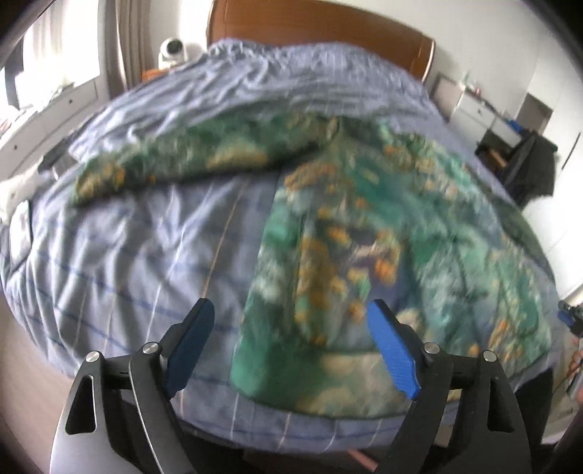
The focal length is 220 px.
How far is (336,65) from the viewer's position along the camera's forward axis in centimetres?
106.8

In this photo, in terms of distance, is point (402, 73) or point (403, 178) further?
point (402, 73)

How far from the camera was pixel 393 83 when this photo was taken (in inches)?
42.15

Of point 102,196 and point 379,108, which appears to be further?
point 379,108

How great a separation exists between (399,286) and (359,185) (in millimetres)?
164

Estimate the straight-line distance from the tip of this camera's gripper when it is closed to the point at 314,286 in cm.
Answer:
7.3

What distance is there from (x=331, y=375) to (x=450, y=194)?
0.410 meters

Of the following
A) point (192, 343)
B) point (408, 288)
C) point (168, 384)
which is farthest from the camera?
point (408, 288)

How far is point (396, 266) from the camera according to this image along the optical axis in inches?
8.95

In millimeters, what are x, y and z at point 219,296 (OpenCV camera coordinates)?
(-66, 53, 204)

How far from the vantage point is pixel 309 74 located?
3.070 ft

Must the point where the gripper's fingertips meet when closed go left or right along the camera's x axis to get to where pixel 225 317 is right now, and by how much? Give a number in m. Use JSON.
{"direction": "left", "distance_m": 0.058}

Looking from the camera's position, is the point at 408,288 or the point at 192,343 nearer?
the point at 192,343

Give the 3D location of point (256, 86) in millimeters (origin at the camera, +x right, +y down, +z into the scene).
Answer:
(-108, -519, 623)

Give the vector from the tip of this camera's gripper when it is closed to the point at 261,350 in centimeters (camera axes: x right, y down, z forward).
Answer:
(-2.1, 4.8, 2.6)

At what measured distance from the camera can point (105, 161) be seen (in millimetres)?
277

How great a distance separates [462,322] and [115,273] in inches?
15.31

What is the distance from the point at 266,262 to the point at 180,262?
9.3 cm

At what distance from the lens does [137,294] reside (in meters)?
0.188

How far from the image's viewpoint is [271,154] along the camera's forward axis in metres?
0.312

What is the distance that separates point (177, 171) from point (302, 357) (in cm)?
27.4

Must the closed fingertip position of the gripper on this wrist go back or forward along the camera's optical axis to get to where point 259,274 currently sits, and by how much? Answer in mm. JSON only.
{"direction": "forward", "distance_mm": 72}

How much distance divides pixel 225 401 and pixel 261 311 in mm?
92

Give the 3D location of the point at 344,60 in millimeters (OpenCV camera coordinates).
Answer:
(357, -1150, 1059)

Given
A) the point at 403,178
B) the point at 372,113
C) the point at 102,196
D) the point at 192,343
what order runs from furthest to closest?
the point at 372,113, the point at 403,178, the point at 102,196, the point at 192,343

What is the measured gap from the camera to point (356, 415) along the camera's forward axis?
0.462ft

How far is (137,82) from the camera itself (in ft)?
4.485
